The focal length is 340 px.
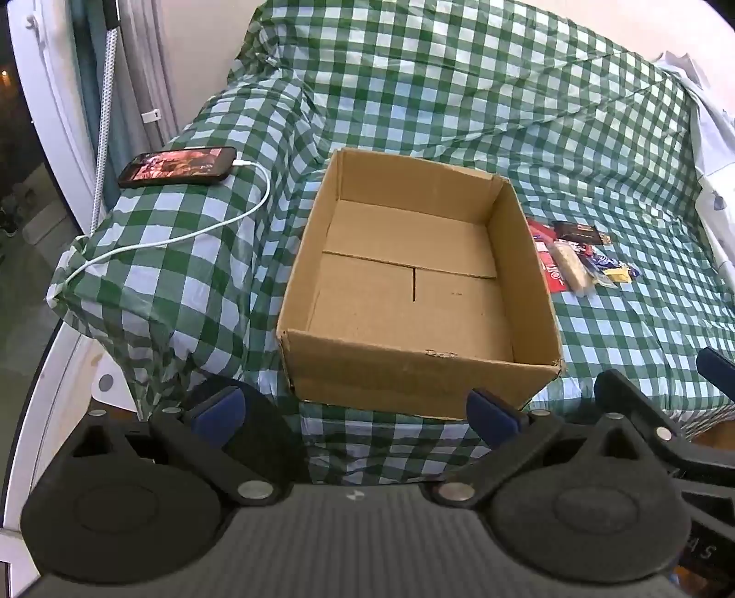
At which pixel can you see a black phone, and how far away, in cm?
(177, 167), 36.6 cm

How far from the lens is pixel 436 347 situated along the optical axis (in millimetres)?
409

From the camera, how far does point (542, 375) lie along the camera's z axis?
0.954 ft

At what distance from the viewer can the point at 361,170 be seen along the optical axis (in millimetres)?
510

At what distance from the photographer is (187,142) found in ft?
1.388

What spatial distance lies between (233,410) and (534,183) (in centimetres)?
82.2

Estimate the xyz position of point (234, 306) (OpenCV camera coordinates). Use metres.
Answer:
(-0.142, -0.002, 0.378)

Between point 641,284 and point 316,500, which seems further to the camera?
point 641,284

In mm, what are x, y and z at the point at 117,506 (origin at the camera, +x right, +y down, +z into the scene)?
(-45, 37, 44)

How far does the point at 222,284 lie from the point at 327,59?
58.5 cm

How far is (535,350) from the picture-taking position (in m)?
0.347

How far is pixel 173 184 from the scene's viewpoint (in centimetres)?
35.8

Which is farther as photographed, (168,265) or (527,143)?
(527,143)

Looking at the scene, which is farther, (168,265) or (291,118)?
(291,118)

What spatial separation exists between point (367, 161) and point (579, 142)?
606mm

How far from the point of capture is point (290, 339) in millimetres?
293

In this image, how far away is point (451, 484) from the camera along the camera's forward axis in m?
0.061

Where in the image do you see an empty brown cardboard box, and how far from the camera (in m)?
[414,285], 0.464 m

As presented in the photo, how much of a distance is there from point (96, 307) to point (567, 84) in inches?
38.71
